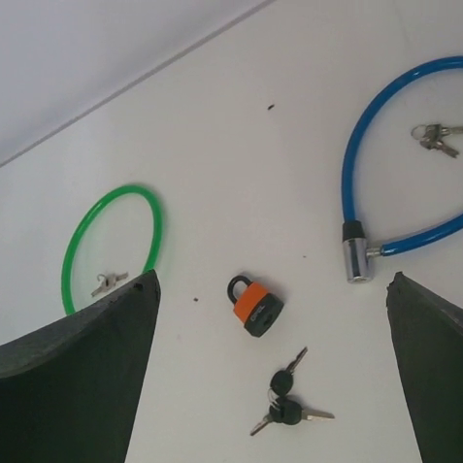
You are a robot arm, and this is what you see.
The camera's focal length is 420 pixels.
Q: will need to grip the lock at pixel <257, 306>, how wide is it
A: about 4.2 cm
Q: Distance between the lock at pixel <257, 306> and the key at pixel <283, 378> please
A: about 7.5 cm
